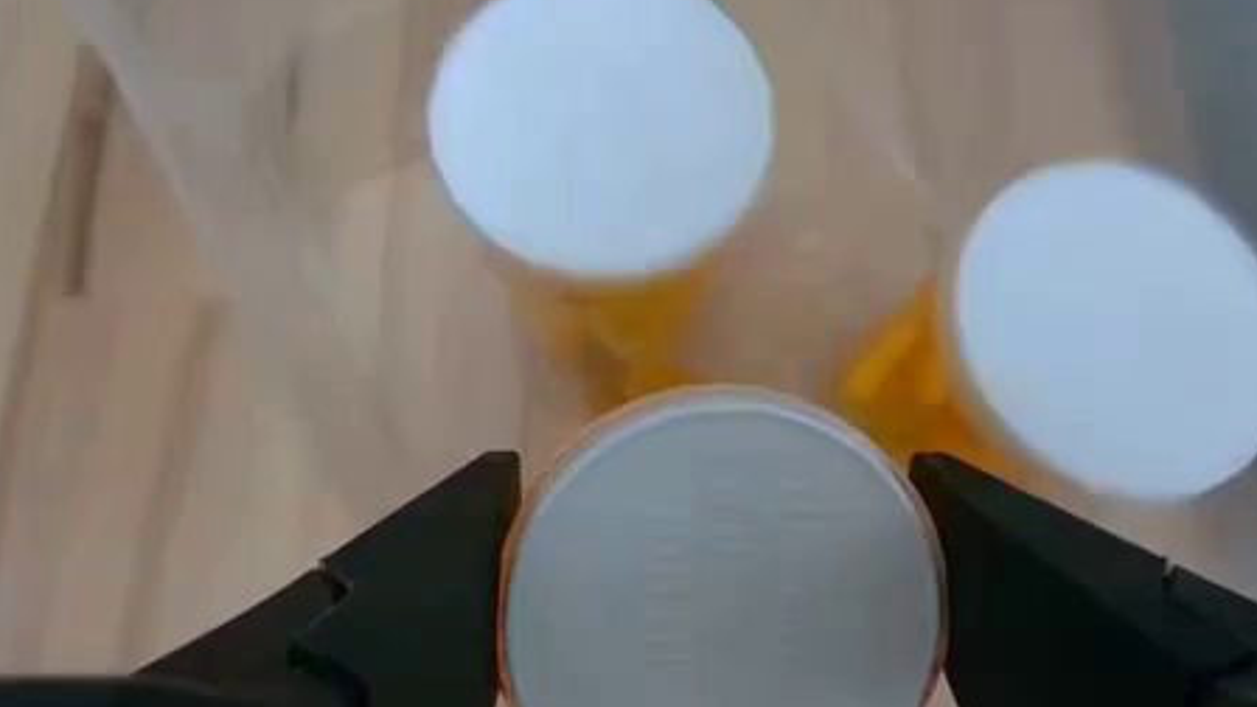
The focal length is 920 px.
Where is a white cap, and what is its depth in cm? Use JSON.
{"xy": [722, 593], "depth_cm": 9.5}
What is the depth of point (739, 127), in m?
0.120
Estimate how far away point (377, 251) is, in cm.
18.7
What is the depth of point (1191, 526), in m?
0.180
